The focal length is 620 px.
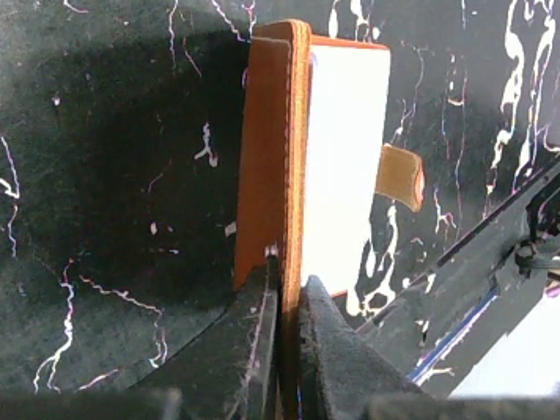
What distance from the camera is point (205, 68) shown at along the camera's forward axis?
7.51 inches

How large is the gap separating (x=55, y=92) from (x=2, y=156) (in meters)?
0.021

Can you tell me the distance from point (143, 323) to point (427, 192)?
0.561 feet

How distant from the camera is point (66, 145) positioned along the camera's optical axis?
16.6 cm

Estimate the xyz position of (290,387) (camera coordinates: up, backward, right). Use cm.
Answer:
(-3.5, -12.0, 0.2)

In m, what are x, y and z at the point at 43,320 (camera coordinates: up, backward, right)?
(-0.031, -0.178, -0.068)

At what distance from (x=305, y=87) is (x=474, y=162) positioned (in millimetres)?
254

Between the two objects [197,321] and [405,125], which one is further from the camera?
[405,125]

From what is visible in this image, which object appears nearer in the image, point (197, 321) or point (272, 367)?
point (272, 367)

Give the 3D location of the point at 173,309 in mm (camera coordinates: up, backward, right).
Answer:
(-34, -213, -36)

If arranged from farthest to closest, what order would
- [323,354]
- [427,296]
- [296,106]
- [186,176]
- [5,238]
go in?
[427,296]
[186,176]
[5,238]
[296,106]
[323,354]

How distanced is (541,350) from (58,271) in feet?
1.703

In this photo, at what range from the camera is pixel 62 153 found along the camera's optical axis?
166 mm

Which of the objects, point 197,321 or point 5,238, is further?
point 197,321

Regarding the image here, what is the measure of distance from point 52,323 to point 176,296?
0.045 m

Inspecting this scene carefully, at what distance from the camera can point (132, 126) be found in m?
0.179

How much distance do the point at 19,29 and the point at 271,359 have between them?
0.102 metres

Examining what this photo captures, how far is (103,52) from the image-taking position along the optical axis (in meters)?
0.165

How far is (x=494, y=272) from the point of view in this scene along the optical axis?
0.425 meters

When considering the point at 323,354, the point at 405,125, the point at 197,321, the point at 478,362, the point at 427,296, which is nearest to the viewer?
the point at 323,354

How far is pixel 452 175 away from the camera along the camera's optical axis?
1.092 feet

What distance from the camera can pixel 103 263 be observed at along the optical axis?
0.611 feet

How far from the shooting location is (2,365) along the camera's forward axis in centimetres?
17.3
